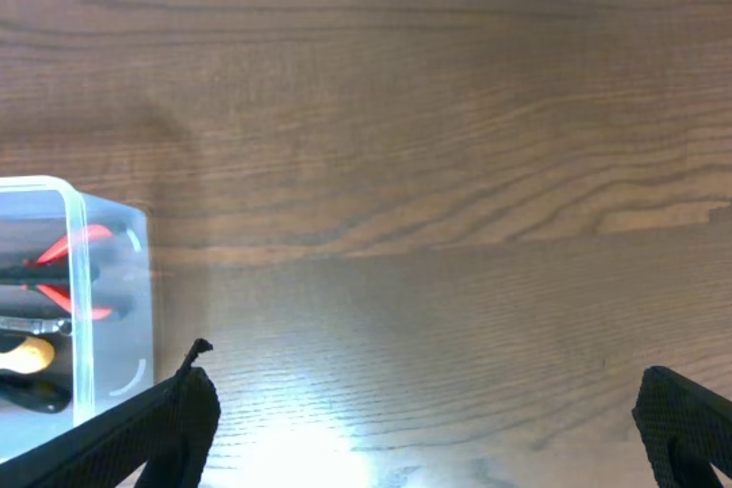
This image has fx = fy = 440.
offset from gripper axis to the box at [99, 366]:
21.7 cm left and 12.6 cm down
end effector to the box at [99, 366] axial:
15.7 cm
